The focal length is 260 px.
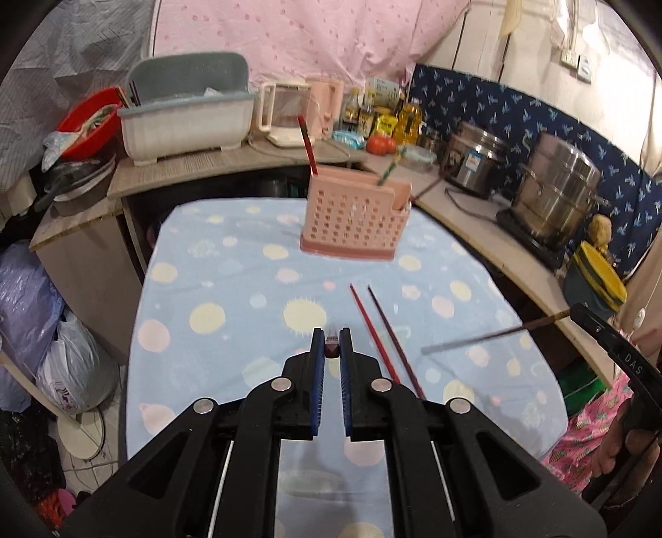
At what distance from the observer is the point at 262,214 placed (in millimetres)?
539

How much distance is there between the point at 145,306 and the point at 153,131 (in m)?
0.487

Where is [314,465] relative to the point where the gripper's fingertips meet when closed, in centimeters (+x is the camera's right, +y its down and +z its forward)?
(-1.8, 17.1, 7.7)

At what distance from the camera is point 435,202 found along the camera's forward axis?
708 mm

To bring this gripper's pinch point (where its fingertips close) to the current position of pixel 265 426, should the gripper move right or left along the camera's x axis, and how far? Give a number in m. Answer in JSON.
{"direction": "left", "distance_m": 0.017}

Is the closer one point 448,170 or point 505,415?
point 505,415

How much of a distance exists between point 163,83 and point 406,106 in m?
0.977

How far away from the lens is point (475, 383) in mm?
312

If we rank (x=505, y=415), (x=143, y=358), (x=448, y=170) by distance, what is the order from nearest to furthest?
(x=143, y=358), (x=505, y=415), (x=448, y=170)

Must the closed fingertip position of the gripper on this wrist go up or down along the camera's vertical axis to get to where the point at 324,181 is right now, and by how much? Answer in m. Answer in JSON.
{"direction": "up", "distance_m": 0.172}

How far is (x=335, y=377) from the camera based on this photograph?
296 millimetres

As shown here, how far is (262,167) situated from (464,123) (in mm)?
768

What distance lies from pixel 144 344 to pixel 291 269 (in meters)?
0.265

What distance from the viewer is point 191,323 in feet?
1.005

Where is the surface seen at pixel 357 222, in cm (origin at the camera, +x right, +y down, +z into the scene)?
(4.5, -8.0, 43.6)

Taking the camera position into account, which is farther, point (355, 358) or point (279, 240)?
point (279, 240)

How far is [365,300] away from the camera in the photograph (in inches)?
15.94

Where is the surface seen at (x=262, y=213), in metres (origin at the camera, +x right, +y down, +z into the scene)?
(-0.155, -0.124, 0.546)

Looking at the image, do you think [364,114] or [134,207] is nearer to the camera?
[134,207]

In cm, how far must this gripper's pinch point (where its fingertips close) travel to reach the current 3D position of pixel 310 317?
23.4

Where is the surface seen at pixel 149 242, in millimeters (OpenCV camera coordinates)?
(-610, -87, 694)

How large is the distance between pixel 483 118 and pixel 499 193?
0.375 metres

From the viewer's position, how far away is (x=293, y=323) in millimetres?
346

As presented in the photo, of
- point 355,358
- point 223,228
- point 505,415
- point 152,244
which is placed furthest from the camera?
point 152,244

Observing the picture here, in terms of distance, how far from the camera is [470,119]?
960mm

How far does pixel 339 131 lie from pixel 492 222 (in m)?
0.735

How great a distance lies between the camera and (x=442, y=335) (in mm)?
375
